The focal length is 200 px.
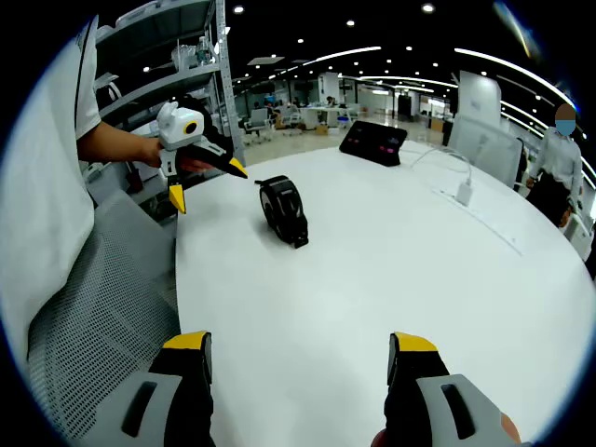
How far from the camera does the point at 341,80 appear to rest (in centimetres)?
425.4

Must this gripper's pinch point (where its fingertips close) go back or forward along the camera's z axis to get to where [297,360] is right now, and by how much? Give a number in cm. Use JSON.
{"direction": "forward", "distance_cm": 3.0}

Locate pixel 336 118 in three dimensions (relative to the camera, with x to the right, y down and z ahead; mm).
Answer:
(904, -2932, 4205)

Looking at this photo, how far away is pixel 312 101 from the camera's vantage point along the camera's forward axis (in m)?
4.794

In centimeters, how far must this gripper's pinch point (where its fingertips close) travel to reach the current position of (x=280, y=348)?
6.5

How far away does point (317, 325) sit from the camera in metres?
0.184

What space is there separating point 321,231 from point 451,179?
18.60 inches

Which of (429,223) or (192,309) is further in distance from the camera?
(429,223)

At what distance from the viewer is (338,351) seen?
6.28 inches

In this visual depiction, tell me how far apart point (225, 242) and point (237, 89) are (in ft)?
19.182

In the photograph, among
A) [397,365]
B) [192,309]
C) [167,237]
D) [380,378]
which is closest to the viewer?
[397,365]

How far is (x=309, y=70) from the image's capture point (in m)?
4.161

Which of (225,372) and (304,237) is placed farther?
(304,237)

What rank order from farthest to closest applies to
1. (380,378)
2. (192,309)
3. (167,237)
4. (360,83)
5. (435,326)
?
(360,83)
(167,237)
(192,309)
(435,326)
(380,378)

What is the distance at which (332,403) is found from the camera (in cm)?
12.1

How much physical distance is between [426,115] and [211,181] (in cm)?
580.3

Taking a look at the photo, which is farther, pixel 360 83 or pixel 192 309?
pixel 360 83

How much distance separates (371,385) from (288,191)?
25.2cm

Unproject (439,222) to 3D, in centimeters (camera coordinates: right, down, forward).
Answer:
(25.3, -2.7, 29.4)

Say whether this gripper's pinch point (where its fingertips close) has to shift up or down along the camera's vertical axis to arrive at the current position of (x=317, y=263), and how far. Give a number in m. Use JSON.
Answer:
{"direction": "up", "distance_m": 0.027}

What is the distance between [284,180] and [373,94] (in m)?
5.963

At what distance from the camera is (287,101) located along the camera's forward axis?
184.51 inches

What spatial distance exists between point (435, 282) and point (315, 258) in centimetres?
16.6

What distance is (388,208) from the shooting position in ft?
1.139

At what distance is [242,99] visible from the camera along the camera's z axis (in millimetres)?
4348

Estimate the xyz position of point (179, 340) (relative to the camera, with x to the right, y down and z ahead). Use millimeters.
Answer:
(-72, 62, 90)

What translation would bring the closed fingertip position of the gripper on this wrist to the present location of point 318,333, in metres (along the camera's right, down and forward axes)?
(0.013, 0.033, 0.051)
